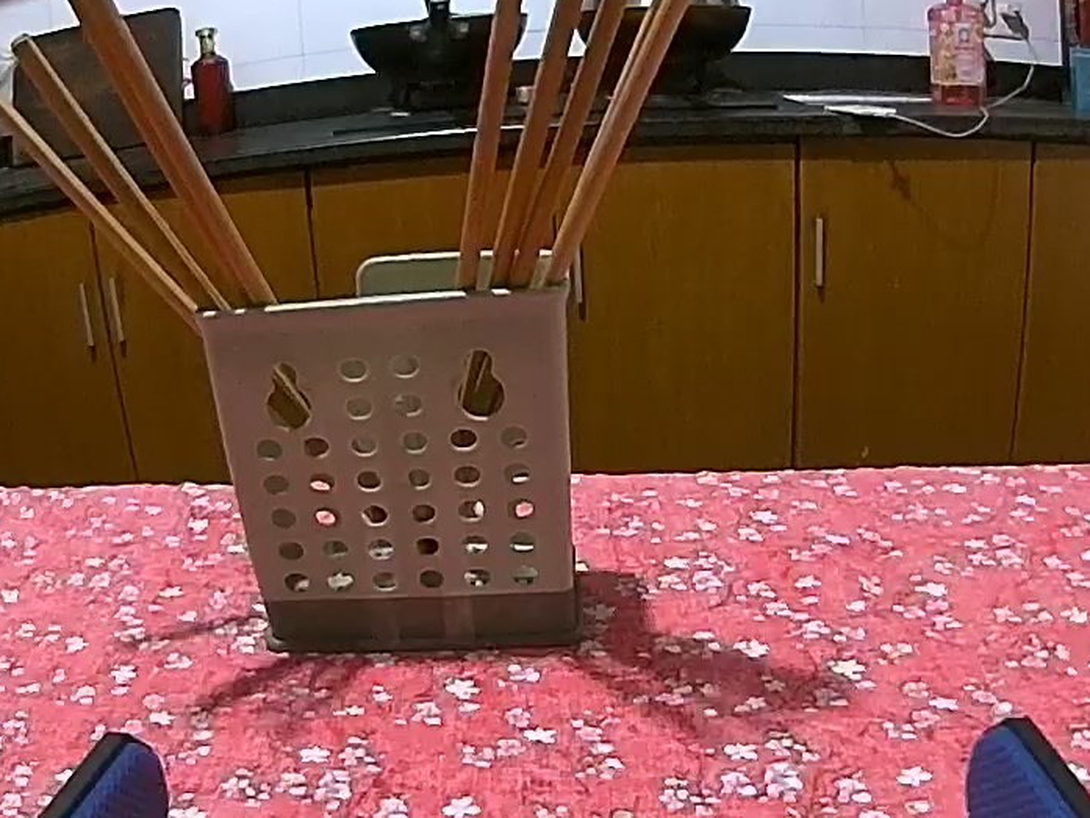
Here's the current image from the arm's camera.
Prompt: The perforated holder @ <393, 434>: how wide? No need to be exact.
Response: 0.13 meters

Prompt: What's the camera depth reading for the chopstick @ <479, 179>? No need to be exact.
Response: 0.29 meters

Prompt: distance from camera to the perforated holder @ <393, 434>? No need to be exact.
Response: 0.34 meters

